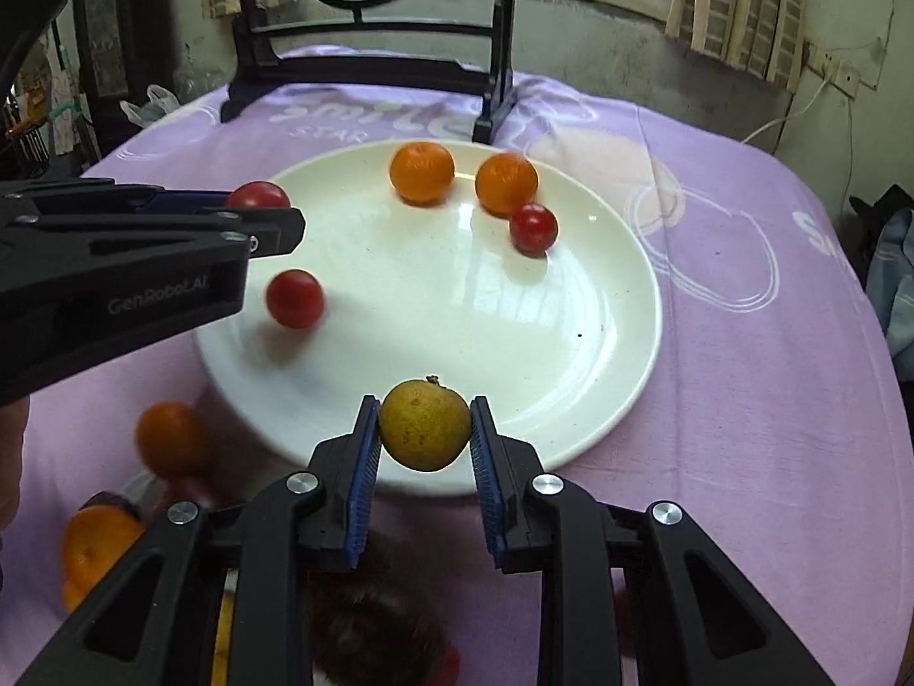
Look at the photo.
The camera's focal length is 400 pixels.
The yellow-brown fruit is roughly 2.7cm across.
